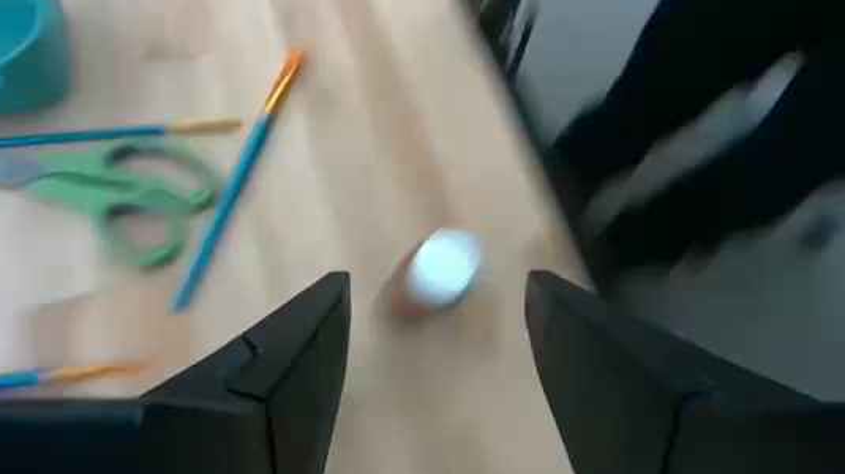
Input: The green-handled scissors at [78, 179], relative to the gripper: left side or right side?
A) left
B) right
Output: A)
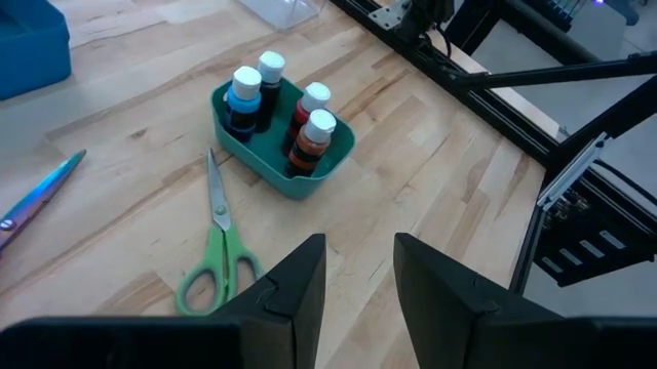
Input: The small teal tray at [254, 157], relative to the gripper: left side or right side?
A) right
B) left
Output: B)
